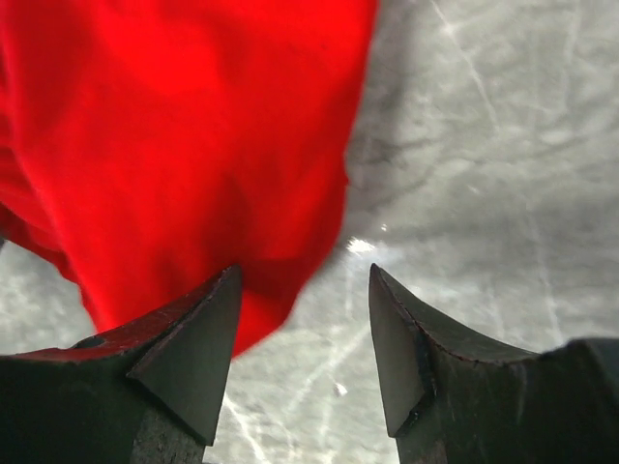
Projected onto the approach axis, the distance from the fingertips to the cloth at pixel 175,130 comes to 4.4 cm.
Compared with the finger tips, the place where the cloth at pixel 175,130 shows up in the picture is higher.
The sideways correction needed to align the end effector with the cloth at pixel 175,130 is 5.1 cm left.
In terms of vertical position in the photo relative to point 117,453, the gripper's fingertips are further up.
